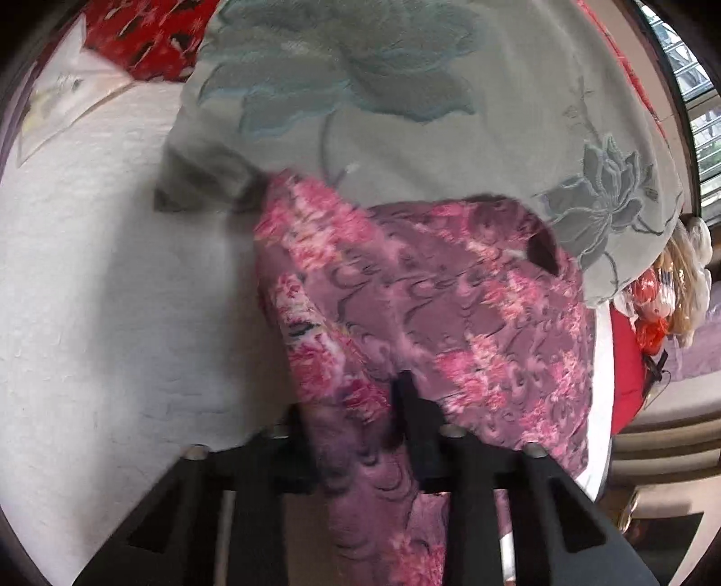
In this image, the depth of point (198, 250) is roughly 16.1 cm.
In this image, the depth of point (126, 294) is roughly 13.2 cm.
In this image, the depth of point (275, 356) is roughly 16.8 cm.
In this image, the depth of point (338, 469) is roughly 7.5 cm.
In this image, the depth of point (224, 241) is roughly 17.1 cm.
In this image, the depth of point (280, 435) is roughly 7.5 cm.
